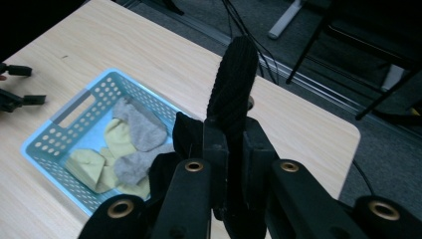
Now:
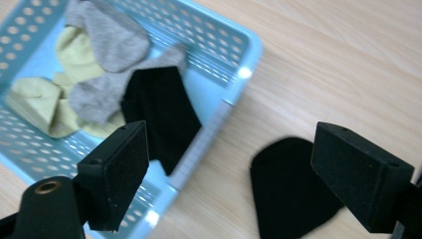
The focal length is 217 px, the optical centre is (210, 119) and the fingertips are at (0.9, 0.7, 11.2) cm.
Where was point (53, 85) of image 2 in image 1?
[99, 155]
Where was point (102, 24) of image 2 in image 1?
[138, 119]
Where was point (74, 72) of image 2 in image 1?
[114, 148]
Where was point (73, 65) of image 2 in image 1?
[114, 143]
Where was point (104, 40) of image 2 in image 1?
[138, 130]
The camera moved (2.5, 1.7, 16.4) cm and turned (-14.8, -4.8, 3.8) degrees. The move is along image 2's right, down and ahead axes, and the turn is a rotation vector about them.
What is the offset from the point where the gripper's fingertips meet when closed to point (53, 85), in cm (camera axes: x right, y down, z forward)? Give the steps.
Match in image 1: (99, 155)
Lens distortion: small
Without the rotation = (99, 155) rotated by (14.8, 4.8, -3.8) degrees = (123, 105)
Disparity in x = 123 - 53 = 70 px
Pixels from centre = 123 - 210 = -87 px
Depth = (focal length · move right - pixels from centre · move ahead) / disparity = (217 · 2.5 - (-87) · 16.4) / 70 = (542.5 - (-1426.8)) / 70 = 1969.3 / 70 = 28.1 cm
Right of the camera ≈ -20.6 cm
Down from the camera ≈ -4.5 cm
From the fingertips = (right, down, depth) - fingertips = (-20.6, -4.5, 28.1) - (0.9, 0.7, 11.2) = (-21.5, -5.2, 16.9) cm
Between the fingers? no
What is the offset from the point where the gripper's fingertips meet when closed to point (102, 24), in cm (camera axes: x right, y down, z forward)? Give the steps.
Match in image 1: (138, 119)
Lens distortion: small
Without the rotation = (138, 119) rotated by (14.8, 4.8, -3.8) degrees = (154, 67)
Disparity in x = 154 - 102 = 52 px
Pixels from centre = 154 - 210 = -56 px
Depth = (focal length · move right - pixels from centre · move ahead) / disparity = (217 · 2.5 - (-56) · 16.4) / 52 = (542.5 - (-918.4)) / 52 = 1460.9 / 52 = 28.1 cm
Right of the camera ≈ -14.2 cm
Down from the camera ≈ -12.4 cm
From the fingertips = (right, down, depth) - fingertips = (-14.2, -12.4, 28.1) - (0.9, 0.7, 11.2) = (-15.1, -13.1, 16.9) cm
Between the fingers? no
